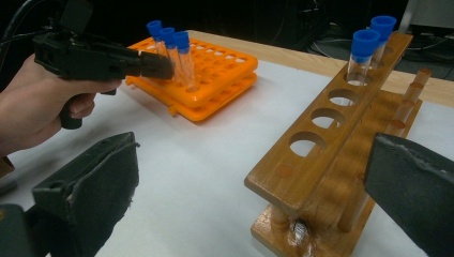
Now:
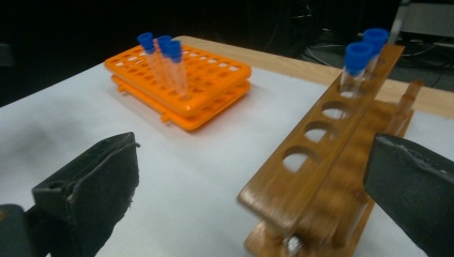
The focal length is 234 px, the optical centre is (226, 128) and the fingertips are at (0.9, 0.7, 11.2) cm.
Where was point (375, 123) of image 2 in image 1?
[381, 113]
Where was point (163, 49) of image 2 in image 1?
[171, 40]
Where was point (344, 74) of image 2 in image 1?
[350, 62]
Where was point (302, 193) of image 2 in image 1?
[308, 176]
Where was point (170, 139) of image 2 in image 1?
[177, 131]
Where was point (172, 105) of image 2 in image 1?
[180, 96]
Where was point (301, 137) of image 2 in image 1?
[308, 123]
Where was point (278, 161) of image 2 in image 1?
[285, 146]
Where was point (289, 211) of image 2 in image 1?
[295, 192]
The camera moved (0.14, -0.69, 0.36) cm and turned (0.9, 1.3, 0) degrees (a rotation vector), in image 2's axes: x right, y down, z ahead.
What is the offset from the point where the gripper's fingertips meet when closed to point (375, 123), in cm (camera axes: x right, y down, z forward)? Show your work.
Same point in image 1: (381, 113)
Lens distortion: small
Without the rotation = (381, 113) rotated by (-0.9, -1.3, 0) degrees = (373, 117)
Disparity in y = 117 − 123 = -6 px, too small to triangulate
Depth by eye ≈ 25.7 cm
Right of the camera = (x − centre x) × depth ÷ focal length = (375 − 226) × 25.7 ÷ 234 = 16.4 cm
Down from the camera = (y − centre y) × depth ÷ focal length = (123 − 128) × 25.7 ÷ 234 = -0.5 cm
Offset = (right, down, depth) − fingertips = (16.4, -0.5, 25.7) − (0.9, 0.7, 11.2) = (15.5, -1.2, 14.5) cm
Is that point where the fingertips would close? no
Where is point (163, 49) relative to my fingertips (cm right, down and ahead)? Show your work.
Same point in image 1: (171, 40)
Lens distortion: small
Without the rotation = (171, 40) rotated by (-0.9, -1.3, 0) degrees = (166, 44)
Disparity in y = 44 − 49 = -5 px, too small to triangulate
Depth by eye ≈ 25.0 cm
Right of the camera = (x − centre x) × depth ÷ focal length = (163 − 226) × 25.0 ÷ 234 = -6.7 cm
Down from the camera = (y − centre y) × depth ÷ focal length = (49 − 128) × 25.0 ÷ 234 = -8.4 cm
Offset = (right, down, depth) − fingertips = (-6.7, -8.4, 25.0) − (0.9, 0.7, 11.2) = (-7.6, -9.1, 13.8) cm
Is that point where the fingertips would close? no
